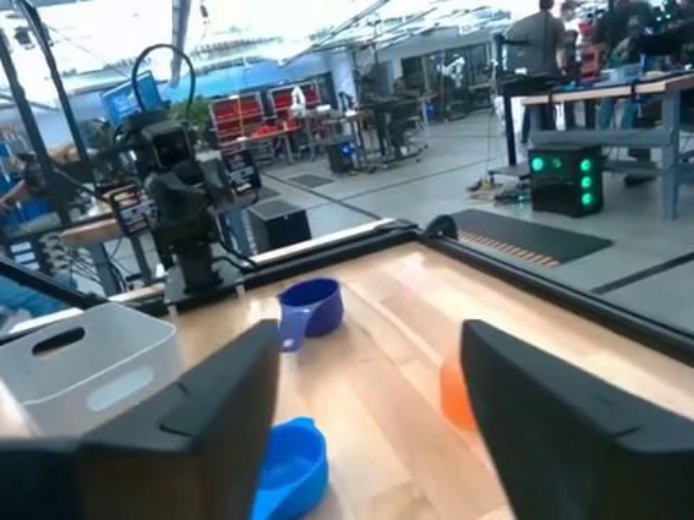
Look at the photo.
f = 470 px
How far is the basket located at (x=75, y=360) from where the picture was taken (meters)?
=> 0.534 meters.
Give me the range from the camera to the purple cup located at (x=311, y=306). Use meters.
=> 0.518 meters.
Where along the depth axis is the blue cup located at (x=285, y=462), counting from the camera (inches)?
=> 13.5 inches.
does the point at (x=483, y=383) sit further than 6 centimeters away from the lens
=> Yes.
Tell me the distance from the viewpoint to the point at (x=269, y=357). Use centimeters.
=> 8.4 centimeters.
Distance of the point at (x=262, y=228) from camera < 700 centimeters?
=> Yes.
